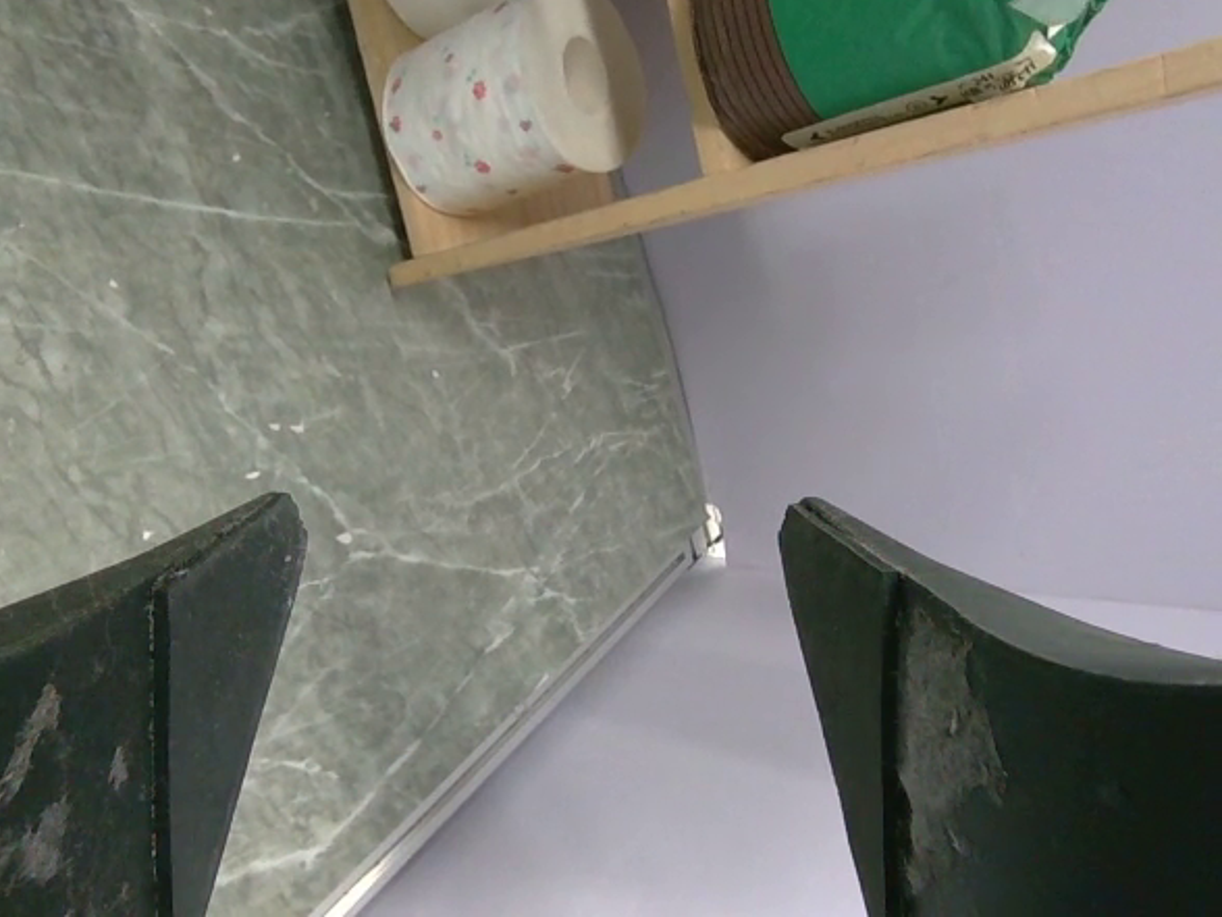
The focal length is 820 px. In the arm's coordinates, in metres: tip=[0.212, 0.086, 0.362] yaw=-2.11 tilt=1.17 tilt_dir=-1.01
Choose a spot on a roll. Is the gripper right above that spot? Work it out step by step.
Roll: pixel (518, 100)
Spot straight below the gripper: (23, 481)
Error right in the picture ≈ 0.168 m
Error up in the picture ≈ 0.198 m
Picture right, in the arm's axes = (cos(yaw), sin(yaw)) = (cos(-2.11), sin(-2.11)) = (-0.513, -0.858)
Picture up, in the arm's axes = (-sin(yaw), cos(yaw)) = (0.858, -0.513)
Move = error right × picture right + error up × picture up = 0.168 × (-0.513, -0.858) + 0.198 × (0.858, -0.513) = (0.084, -0.246) m
New position = tip + move = (0.212, 0.086) + (0.084, -0.246) = (0.296, -0.160) m
Length of the move = √(0.084² + (-0.246)²) = 0.260 m
Lined up (within 0.02 m)? 0.260 ≥ 0.02, so no
